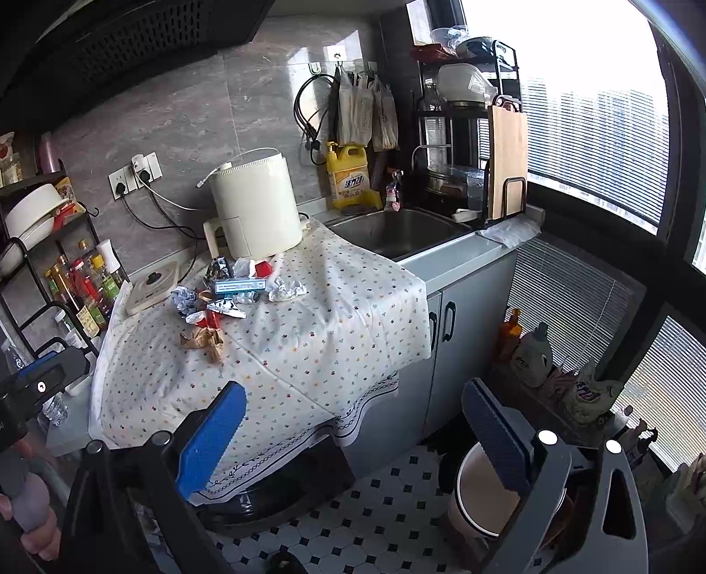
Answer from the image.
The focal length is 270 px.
**For this image, is pixel [392, 353] less than 70 cm away from the camera? Return a boolean.**
true

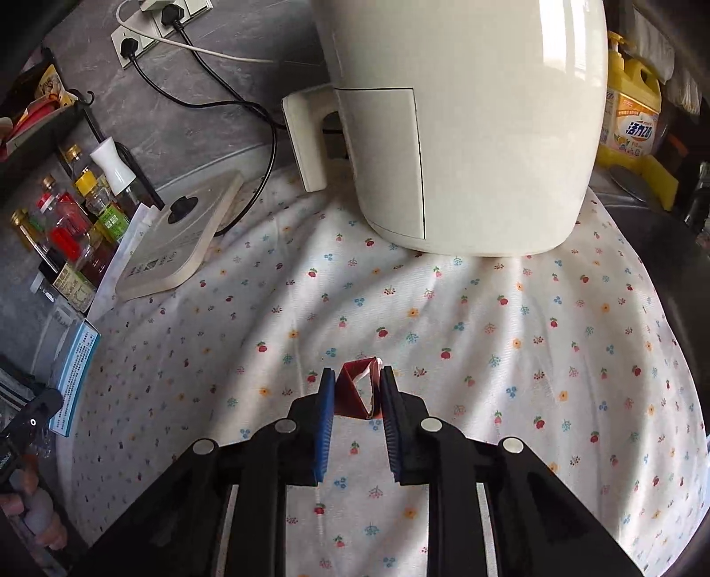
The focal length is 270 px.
**For this image, is pixel [202, 183] less than 20 cm away from the camera? Return a boolean.**
false

